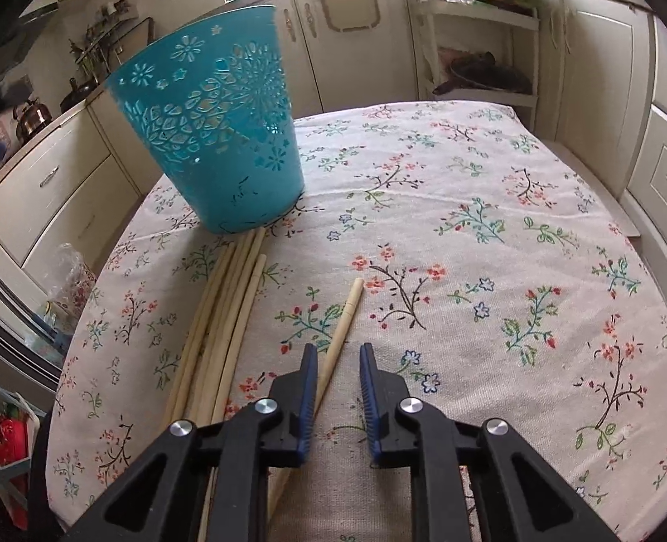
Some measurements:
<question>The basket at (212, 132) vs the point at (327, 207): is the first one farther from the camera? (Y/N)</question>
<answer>N</answer>
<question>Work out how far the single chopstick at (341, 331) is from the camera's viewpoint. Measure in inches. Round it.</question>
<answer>5in</answer>
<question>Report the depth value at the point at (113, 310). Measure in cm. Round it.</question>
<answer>19cm</answer>
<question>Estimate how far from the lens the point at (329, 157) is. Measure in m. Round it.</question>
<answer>0.26m</answer>
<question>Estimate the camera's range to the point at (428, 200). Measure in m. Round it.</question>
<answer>0.19m</answer>
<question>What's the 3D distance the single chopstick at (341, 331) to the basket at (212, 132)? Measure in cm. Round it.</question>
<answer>14cm</answer>
